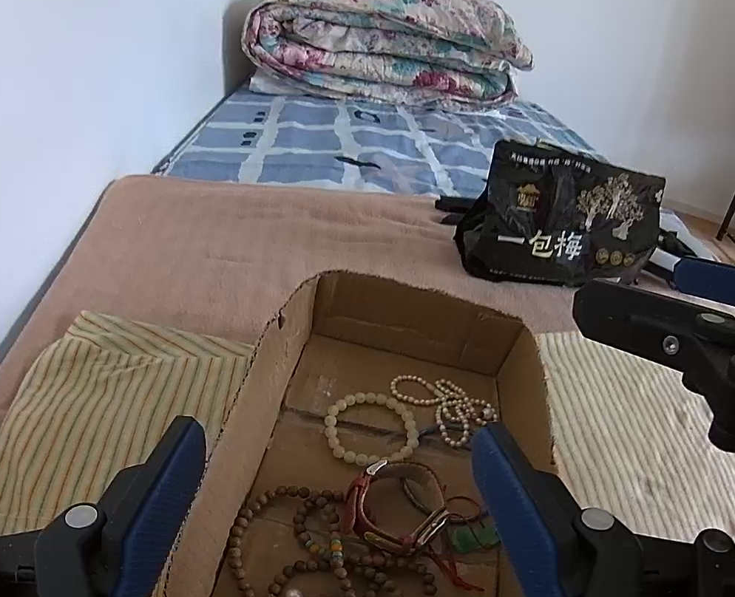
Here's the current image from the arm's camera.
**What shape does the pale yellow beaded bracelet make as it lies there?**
It makes a rounded ring.

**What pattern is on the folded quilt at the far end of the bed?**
A colorful floral pattern

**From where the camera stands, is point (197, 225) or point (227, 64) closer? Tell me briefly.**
Going with point (197, 225).

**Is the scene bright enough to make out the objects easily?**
Yes, the scene is well lit and the main objects are easy to make out.

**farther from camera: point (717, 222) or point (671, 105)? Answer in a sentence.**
Point (717, 222) is farther.

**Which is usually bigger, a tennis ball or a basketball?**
A basketball is much bigger than a tennis ball.

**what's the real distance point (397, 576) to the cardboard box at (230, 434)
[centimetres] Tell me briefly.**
About 11.9 centimeters.

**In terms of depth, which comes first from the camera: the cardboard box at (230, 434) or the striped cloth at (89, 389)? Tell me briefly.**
Closer: the cardboard box

